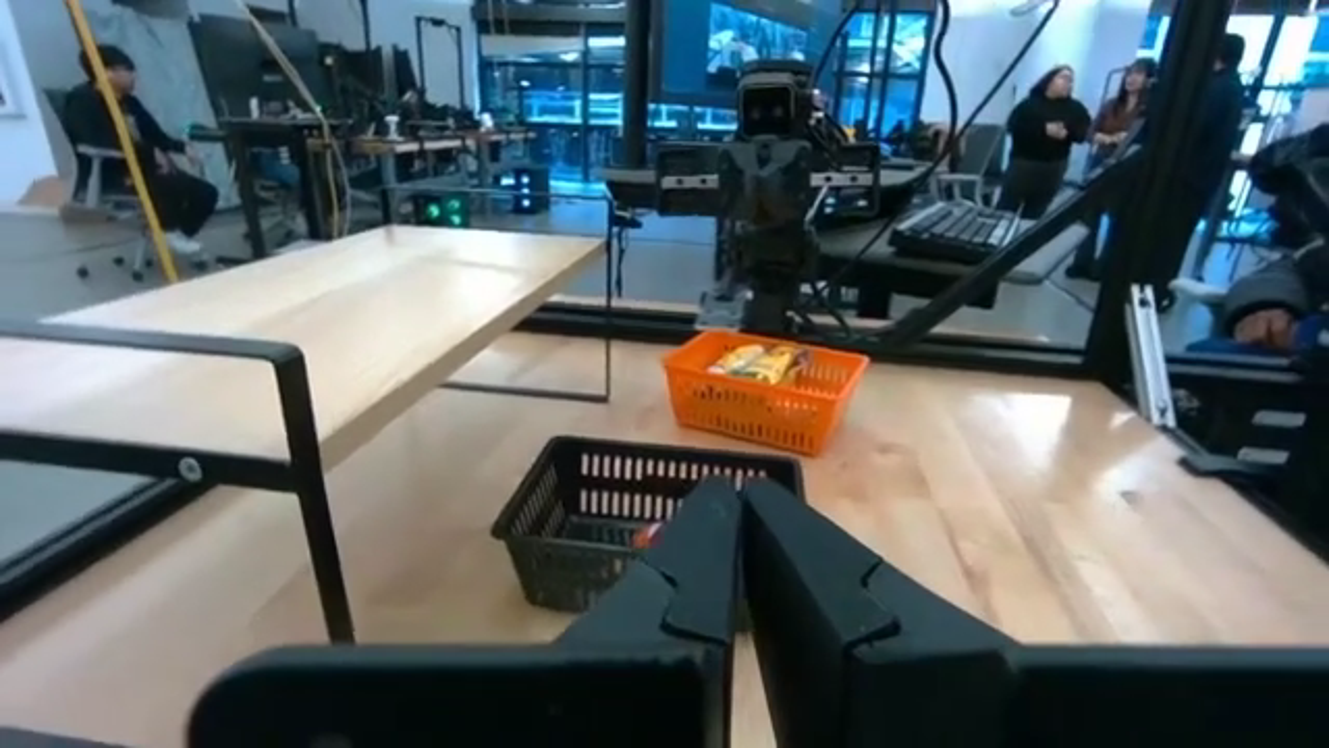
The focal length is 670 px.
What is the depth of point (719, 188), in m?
0.562
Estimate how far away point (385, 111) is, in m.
3.753
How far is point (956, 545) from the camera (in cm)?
43.8
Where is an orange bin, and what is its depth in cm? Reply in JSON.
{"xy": [781, 416], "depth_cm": 54.4}
